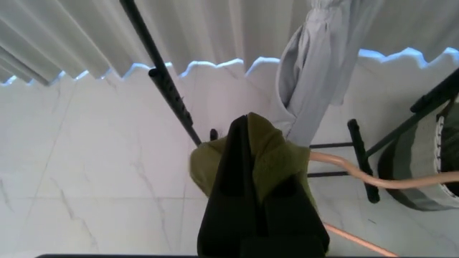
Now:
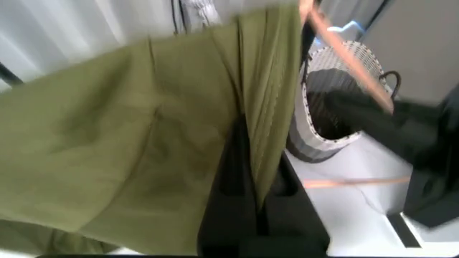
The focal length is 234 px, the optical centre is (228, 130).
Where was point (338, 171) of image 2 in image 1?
[444, 230]
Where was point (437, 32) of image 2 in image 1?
out of view
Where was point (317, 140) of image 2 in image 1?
[441, 192]
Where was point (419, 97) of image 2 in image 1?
out of view
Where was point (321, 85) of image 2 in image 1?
[456, 121]
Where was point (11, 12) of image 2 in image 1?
out of view
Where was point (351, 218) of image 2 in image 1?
out of view
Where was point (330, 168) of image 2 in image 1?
[433, 221]
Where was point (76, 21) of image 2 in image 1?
[203, 0]
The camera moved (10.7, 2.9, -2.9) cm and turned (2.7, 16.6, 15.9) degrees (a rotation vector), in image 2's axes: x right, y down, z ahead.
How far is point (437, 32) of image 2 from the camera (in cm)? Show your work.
Same point in image 1: out of view, so can't triangulate
Depth by eye: about 121.0 cm
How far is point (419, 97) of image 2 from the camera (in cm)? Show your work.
Same point in image 1: out of view, so can't triangulate
Depth by eye: about 136.9 cm
